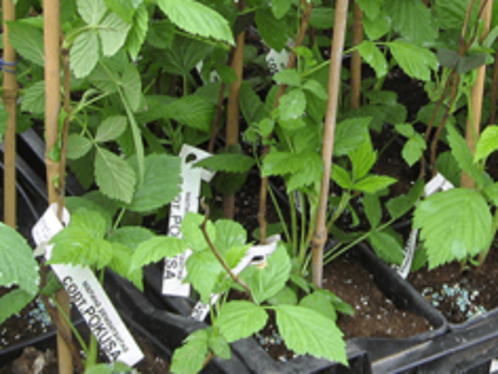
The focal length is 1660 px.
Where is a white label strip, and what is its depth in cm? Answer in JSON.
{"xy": [87, 296], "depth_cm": 108.0}
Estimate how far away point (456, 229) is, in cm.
116.7
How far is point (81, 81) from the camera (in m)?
1.10
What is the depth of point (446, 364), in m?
1.18
